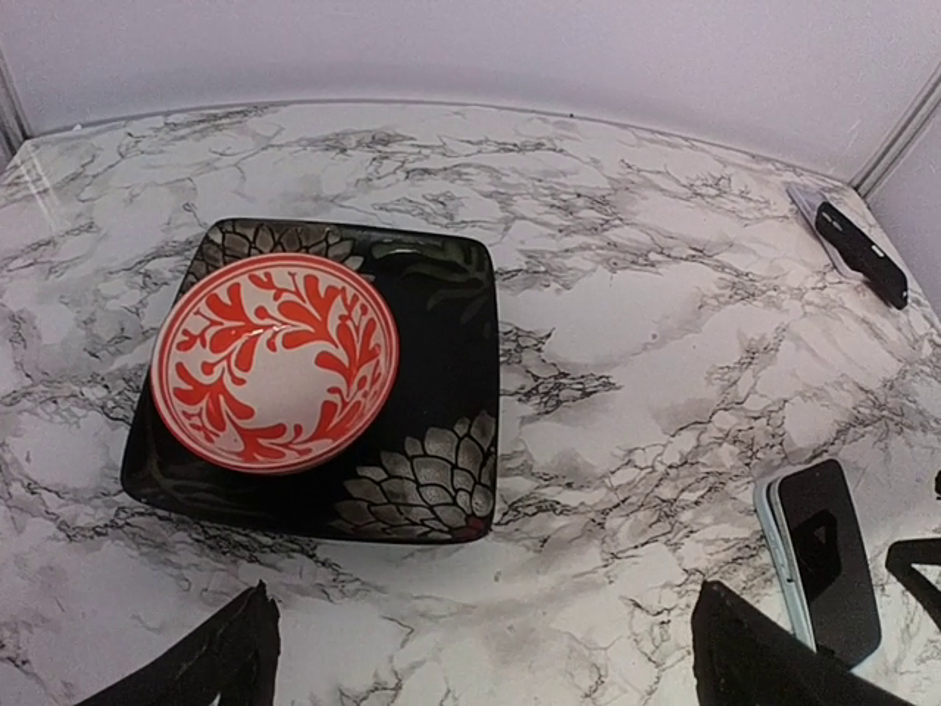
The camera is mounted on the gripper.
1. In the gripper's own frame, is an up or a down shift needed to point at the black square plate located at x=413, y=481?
down
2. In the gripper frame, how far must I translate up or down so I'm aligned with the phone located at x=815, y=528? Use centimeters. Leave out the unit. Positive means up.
-11.7
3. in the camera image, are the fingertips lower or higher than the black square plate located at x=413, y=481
Lower
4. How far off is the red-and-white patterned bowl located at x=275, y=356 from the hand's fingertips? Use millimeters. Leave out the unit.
201
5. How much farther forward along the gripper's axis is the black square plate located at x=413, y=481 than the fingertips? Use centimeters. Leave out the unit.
13.5
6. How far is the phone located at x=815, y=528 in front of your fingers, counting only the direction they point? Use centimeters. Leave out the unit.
12.7
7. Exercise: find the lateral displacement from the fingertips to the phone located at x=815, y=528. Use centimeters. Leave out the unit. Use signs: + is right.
21.4
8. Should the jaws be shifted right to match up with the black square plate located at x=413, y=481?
Nope
